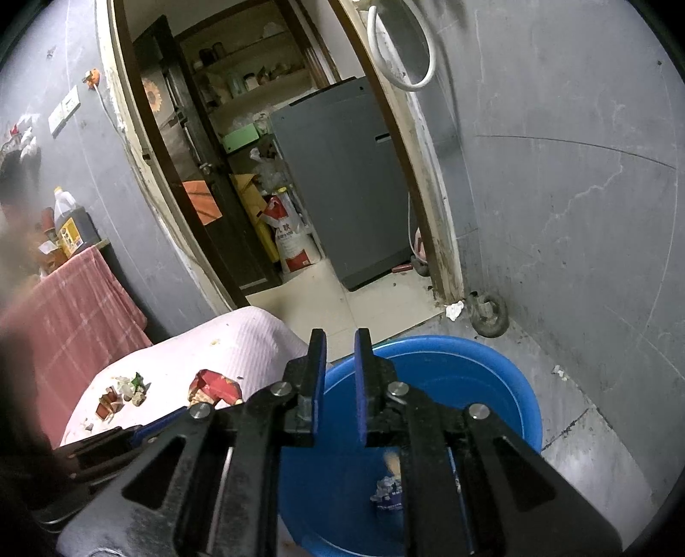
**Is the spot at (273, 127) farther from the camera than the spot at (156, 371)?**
yes

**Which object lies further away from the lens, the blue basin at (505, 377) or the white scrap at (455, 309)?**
the white scrap

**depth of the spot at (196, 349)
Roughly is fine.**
29 cm

